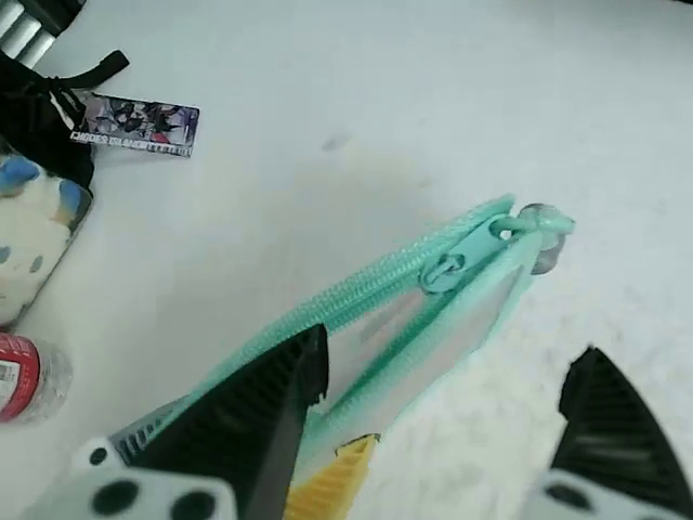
| estimated depth of the printed card tag at pixel 135,125 | 42.1 cm |
| closer: the spot at pixel 672,404 or the spot at pixel 284,284 | the spot at pixel 672,404 |
| measured depth of the red-capped bottle at pixel 23,379 | 34.8 cm |
| the spot at pixel 135,134 or the spot at pixel 653,94 nearer camera | the spot at pixel 653,94 |
